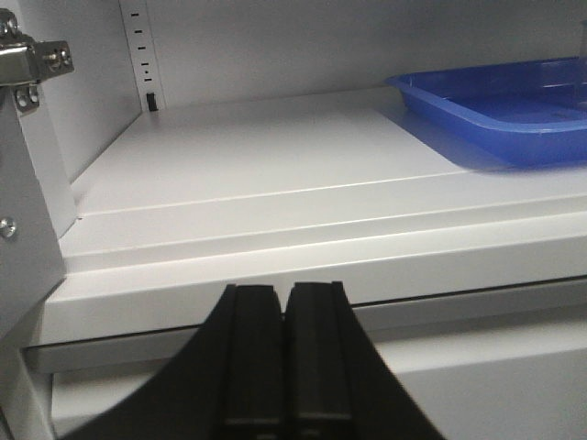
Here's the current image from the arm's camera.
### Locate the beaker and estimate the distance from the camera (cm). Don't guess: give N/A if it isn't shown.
N/A

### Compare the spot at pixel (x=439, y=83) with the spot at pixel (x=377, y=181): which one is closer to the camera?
the spot at pixel (x=377, y=181)

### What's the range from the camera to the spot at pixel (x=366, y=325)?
about 23.7 centimetres

